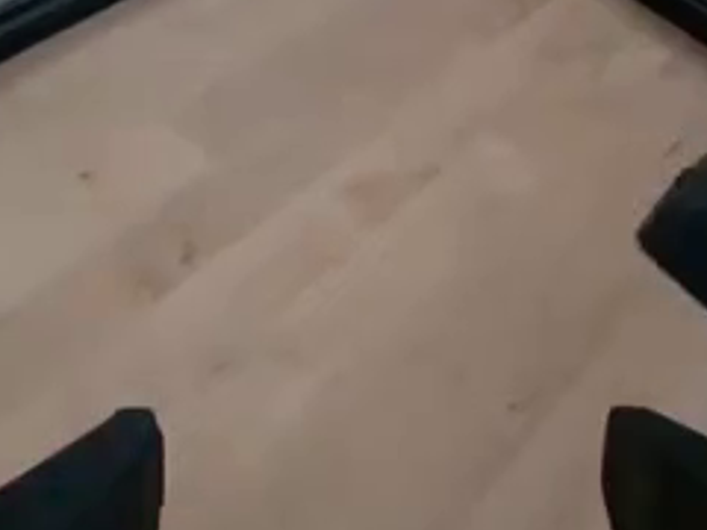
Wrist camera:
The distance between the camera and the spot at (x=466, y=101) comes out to 59 centimetres.
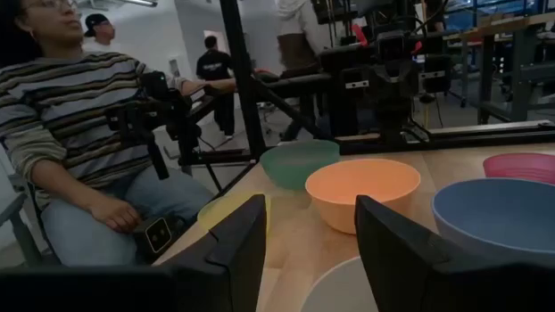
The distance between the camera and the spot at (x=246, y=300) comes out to 8 centimetres.
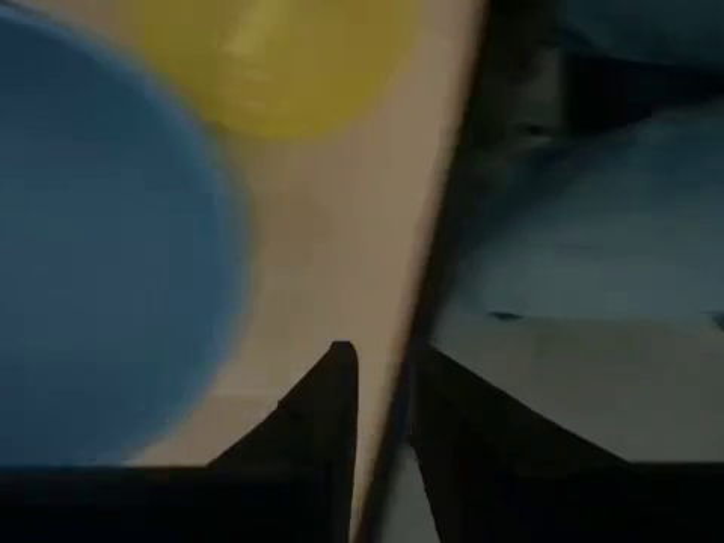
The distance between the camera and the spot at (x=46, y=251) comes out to 22 centimetres.
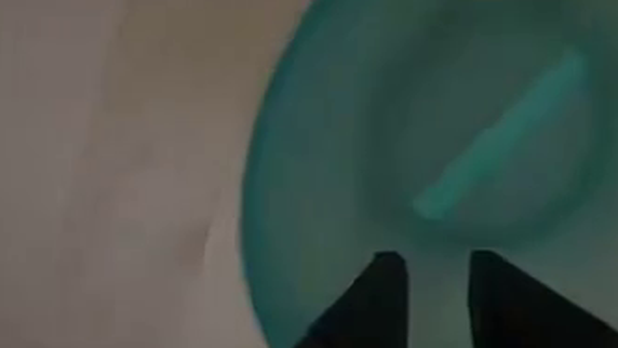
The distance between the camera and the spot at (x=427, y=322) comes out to 22 centimetres.
